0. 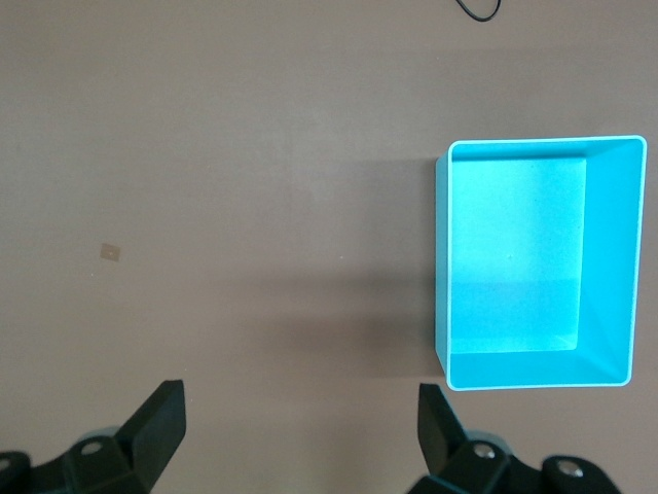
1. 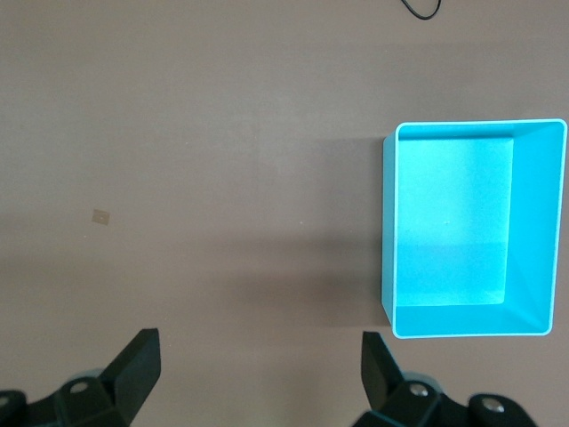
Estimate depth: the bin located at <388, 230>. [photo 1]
54.1cm.
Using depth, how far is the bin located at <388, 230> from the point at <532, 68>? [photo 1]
36.4cm.
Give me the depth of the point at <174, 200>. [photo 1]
59.9cm.
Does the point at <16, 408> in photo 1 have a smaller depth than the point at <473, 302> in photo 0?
Yes.
